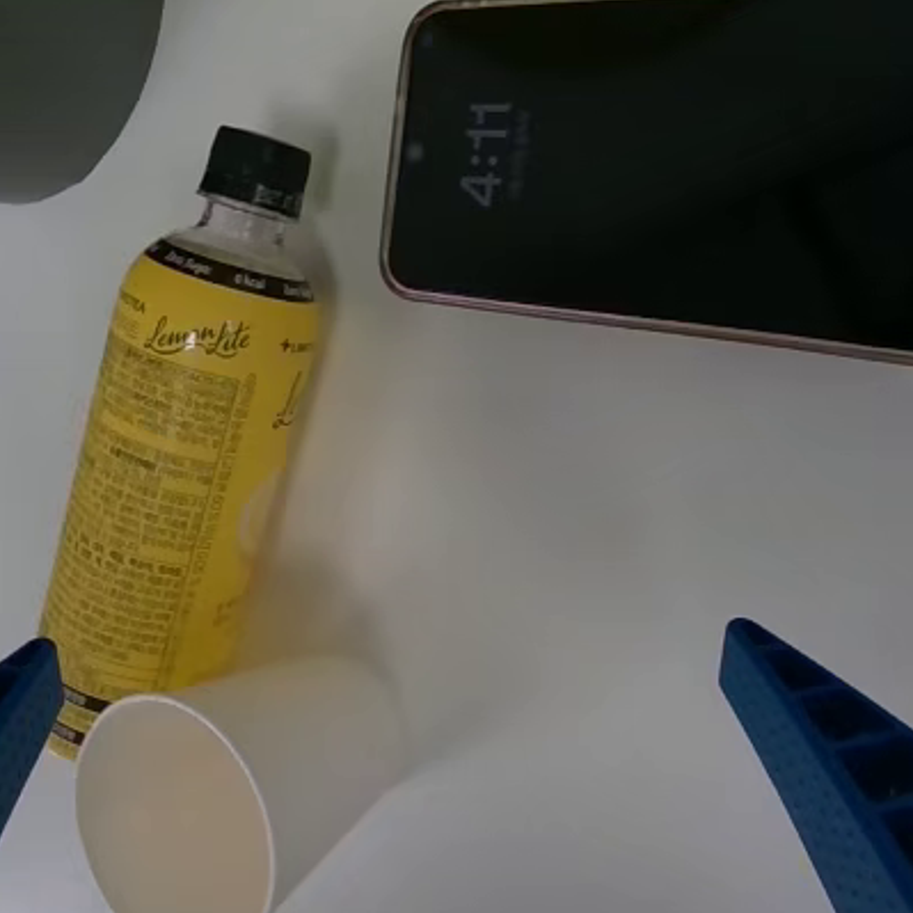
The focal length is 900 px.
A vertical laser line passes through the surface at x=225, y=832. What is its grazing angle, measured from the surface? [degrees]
34
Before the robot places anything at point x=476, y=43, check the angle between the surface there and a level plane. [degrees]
1
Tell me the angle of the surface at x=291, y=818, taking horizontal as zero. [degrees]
84
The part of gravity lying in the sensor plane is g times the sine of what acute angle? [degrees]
27
